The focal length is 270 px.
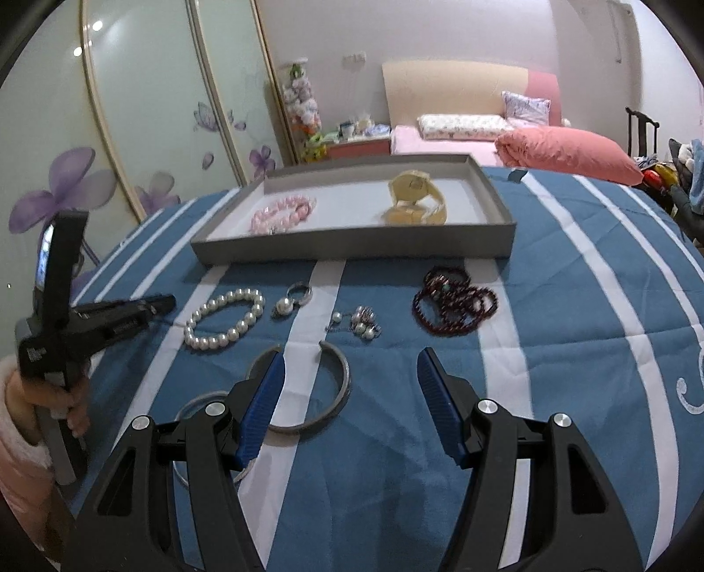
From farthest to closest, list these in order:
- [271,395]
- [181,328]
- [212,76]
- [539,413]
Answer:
[212,76] → [181,328] → [539,413] → [271,395]

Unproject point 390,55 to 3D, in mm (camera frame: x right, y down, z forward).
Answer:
(299, -1754, 1503)

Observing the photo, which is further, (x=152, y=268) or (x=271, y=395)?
(x=152, y=268)

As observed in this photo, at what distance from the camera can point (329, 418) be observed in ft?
0.458

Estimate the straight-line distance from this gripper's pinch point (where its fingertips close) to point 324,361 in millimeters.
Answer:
46

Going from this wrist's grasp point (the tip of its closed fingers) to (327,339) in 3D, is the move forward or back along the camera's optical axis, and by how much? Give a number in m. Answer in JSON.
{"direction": "forward", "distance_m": 0.053}

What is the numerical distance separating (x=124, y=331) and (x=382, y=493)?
7.58 inches

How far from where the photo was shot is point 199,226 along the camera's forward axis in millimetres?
387

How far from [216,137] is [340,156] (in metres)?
0.919

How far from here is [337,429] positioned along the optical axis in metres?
0.134

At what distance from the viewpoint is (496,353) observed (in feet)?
0.484

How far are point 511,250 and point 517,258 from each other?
12 millimetres

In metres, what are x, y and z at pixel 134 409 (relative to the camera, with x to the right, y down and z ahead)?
(-0.178, 0.102, 0.152)

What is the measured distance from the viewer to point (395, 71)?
155.7cm

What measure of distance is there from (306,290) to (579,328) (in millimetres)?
217

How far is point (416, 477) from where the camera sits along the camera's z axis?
0.349 feet

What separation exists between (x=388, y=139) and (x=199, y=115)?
4.070 feet

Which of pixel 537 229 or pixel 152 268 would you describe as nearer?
pixel 537 229

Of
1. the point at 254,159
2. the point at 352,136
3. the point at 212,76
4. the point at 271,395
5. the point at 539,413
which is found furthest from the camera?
the point at 352,136

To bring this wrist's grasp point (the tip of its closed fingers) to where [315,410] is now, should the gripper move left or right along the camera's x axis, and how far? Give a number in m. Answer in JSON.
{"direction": "left", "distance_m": 0.022}

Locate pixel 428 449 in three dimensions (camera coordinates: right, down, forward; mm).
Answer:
(39, 83, 117)

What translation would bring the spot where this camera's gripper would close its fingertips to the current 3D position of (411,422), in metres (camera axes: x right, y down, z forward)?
(0.031, 0.036, 0.000)

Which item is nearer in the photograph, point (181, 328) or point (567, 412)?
point (567, 412)

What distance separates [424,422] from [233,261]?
239 millimetres

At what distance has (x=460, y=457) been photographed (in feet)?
0.196

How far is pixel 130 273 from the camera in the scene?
330 mm

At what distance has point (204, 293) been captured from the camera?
0.247 meters
